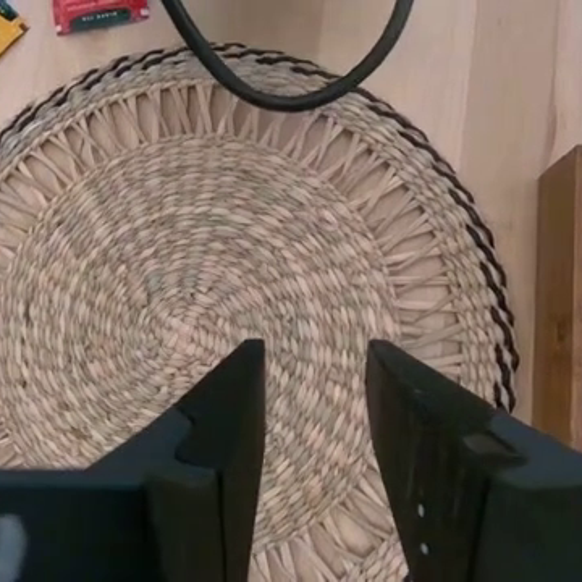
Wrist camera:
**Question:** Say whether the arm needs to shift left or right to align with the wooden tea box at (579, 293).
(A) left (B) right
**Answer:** B

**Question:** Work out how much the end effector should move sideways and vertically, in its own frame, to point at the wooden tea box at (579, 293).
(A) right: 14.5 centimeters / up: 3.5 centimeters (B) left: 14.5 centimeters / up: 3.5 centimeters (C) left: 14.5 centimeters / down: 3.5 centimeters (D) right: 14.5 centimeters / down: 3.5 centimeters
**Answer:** D

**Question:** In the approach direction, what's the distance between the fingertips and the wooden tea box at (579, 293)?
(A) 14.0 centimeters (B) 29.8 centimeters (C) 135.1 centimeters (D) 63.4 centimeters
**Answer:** A

